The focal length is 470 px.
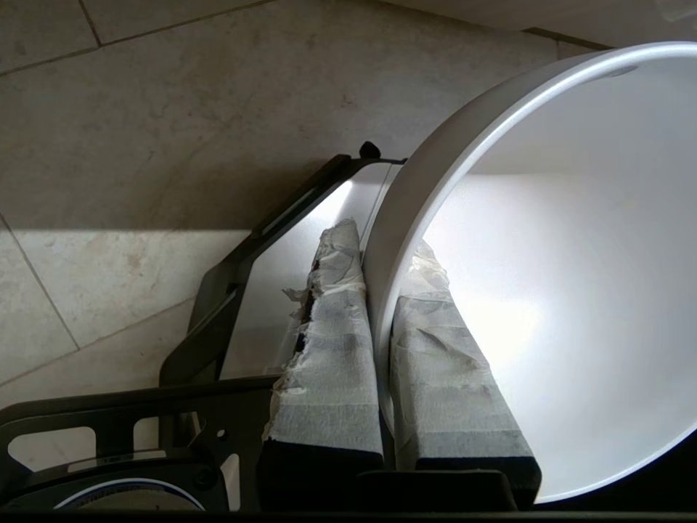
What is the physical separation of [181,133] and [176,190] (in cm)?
7.5

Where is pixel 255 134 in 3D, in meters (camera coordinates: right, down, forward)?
(-0.128, -0.175, 0.649)

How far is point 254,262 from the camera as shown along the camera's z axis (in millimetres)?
444

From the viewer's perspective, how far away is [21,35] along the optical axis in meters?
0.51

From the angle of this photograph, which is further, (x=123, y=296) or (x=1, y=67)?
(x=123, y=296)

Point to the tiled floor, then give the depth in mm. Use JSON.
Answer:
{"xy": [49, 144], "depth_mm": 543}

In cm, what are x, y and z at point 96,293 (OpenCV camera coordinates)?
(-32.9, 4.2, 60.0)

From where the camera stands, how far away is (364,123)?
71.7cm

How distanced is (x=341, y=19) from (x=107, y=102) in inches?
13.25

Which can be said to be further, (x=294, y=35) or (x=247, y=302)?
(x=294, y=35)

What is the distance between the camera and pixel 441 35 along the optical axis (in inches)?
29.18

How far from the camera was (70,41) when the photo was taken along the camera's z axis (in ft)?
1.75

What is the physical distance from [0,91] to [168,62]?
0.19 m

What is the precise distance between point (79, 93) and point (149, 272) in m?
0.23

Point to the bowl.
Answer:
(601, 275)

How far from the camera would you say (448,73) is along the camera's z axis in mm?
761

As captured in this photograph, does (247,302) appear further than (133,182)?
No

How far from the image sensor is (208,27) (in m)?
0.59

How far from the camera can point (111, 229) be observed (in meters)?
0.59
